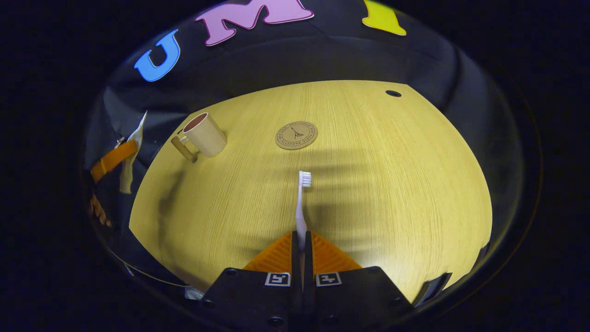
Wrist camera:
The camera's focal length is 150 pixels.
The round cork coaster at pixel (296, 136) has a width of 9 centimetres.
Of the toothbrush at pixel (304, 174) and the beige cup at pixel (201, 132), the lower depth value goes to the toothbrush.
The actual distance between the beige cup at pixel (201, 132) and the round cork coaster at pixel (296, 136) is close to 21 centimetres.
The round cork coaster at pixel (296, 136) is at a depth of 30 centimetres.
